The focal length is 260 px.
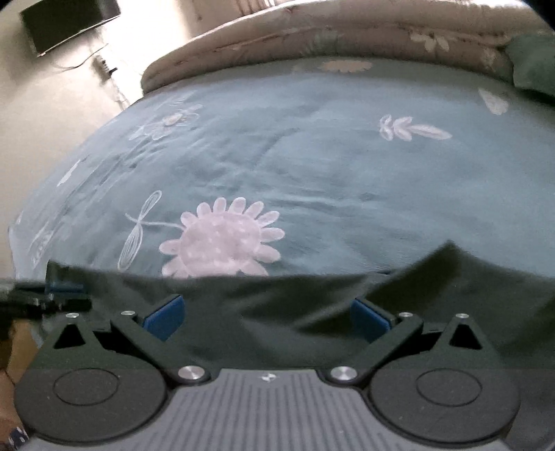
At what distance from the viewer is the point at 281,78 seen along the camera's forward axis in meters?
0.57

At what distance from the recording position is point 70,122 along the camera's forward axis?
1.14 metres

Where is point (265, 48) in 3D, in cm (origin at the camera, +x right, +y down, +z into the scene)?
(-1.5, -66.8, 72.4)

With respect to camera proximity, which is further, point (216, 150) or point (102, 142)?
point (102, 142)

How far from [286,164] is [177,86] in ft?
2.85

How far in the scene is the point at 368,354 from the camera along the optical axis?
6.6 centimetres

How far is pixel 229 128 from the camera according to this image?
443 mm

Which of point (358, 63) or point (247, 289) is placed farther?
point (358, 63)

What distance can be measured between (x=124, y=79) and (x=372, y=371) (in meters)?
2.05

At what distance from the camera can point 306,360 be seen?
0.16 metres

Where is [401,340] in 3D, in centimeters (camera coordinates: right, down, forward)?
(4.2, 3.2, 7.1)

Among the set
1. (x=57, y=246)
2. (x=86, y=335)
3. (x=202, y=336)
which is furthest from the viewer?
(x=57, y=246)

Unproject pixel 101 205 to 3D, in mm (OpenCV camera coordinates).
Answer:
(-316, -64, 409)

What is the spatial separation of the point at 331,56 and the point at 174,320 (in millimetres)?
840

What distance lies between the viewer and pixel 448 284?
0.520 ft

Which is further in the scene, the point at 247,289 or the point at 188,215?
the point at 188,215

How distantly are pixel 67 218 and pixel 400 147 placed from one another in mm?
635

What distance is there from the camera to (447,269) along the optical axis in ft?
0.53

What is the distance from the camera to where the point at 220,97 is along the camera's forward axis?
0.59m

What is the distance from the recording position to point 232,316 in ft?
0.64

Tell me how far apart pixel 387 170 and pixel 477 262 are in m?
0.15

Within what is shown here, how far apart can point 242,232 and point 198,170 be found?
0.16 meters

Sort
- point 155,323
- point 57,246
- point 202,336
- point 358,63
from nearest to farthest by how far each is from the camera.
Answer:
point 155,323
point 202,336
point 57,246
point 358,63
